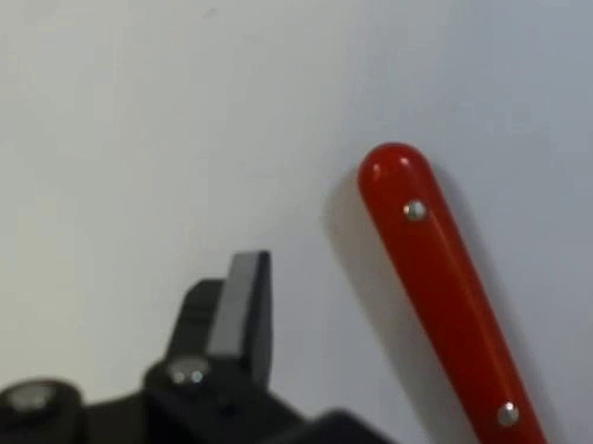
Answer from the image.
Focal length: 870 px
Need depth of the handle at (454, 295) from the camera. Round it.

20 centimeters

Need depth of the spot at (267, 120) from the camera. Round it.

21 centimeters

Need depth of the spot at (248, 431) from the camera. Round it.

11 centimeters

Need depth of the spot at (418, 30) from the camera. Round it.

21 centimeters

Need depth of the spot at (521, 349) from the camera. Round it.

21 centimeters

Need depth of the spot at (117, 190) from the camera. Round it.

21 centimeters

